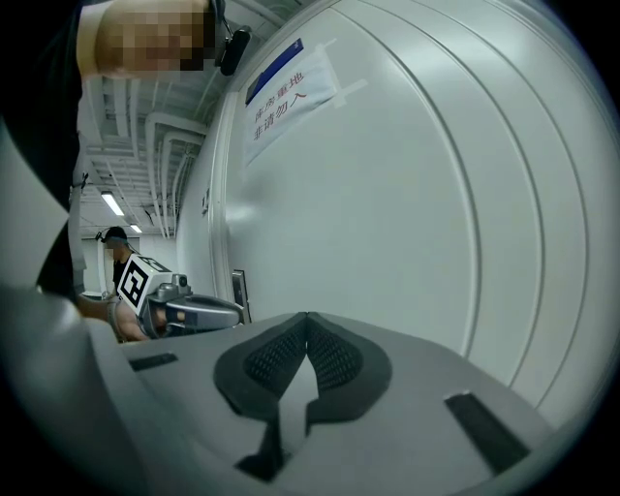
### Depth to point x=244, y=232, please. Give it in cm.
Around 37.1 cm.

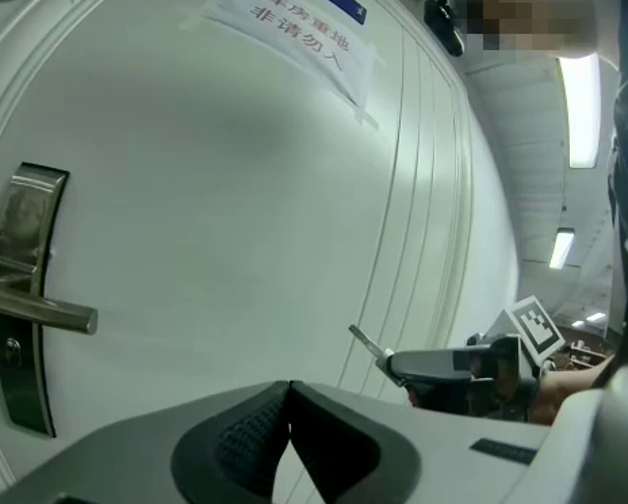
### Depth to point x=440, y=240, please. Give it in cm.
Around 54.2 cm.

